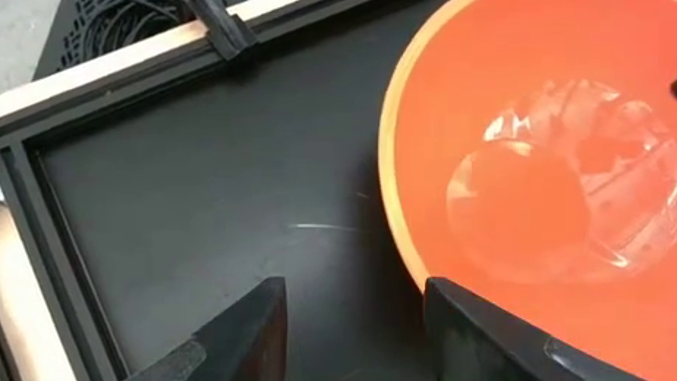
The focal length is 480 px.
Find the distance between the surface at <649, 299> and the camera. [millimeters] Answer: The depth is 261 millimeters.
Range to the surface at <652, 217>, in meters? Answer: 0.282 meters.
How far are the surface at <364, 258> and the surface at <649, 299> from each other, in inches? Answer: My estimate is 6.3 inches.
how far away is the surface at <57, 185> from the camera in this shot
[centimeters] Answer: 29.8 centimeters.
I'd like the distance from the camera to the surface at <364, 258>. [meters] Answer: It's roughly 0.306 meters from the lens.
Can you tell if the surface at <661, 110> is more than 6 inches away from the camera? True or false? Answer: true
